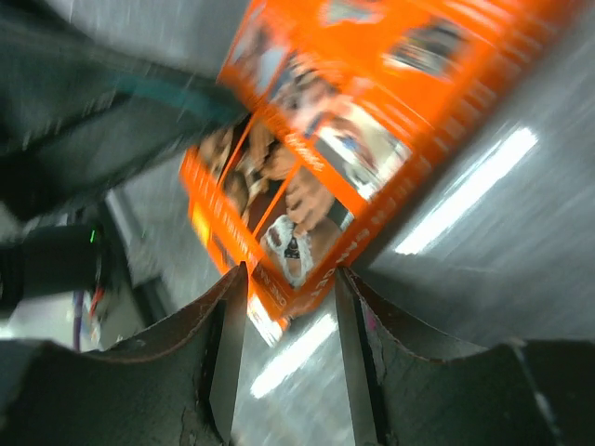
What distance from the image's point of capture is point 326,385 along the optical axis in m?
0.164

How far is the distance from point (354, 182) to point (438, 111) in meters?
0.034

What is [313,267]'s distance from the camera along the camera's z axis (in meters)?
0.136

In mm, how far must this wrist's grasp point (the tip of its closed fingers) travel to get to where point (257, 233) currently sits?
22

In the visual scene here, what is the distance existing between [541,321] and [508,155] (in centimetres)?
5.1

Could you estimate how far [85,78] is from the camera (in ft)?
0.381

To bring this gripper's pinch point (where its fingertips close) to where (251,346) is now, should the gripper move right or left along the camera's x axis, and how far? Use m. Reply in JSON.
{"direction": "left", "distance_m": 0.022}

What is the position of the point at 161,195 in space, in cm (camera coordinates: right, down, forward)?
(-9.7, -2.0, 26.1)

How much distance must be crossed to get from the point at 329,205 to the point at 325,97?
0.127 feet

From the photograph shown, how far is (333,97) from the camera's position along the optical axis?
0.415 feet

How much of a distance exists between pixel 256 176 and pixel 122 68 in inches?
2.40

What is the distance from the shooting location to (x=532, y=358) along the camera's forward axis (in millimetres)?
33

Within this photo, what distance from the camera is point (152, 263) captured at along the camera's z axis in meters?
0.275

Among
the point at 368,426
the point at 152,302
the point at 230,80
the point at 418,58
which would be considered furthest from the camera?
the point at 152,302

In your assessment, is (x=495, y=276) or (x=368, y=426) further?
(x=495, y=276)

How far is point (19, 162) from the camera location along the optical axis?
12.0cm

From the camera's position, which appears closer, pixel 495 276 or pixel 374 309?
pixel 374 309

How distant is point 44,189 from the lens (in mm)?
124

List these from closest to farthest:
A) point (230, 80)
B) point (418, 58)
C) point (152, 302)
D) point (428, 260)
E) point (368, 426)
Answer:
1. point (368, 426)
2. point (418, 58)
3. point (428, 260)
4. point (230, 80)
5. point (152, 302)

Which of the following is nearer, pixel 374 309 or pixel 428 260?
pixel 374 309

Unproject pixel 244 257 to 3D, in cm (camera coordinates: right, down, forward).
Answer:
(-2.2, 1.5, 15.9)

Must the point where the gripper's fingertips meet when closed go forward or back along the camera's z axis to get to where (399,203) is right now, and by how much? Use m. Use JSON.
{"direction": "back", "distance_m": 0.022}

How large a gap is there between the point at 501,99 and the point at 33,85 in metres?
0.146

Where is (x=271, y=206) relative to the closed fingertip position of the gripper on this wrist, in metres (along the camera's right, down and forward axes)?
(-0.008, -0.028, -0.002)

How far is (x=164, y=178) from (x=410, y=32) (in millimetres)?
197

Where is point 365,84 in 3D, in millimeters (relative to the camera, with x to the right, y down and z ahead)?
(23, -46, 119)

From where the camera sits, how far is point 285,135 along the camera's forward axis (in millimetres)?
140
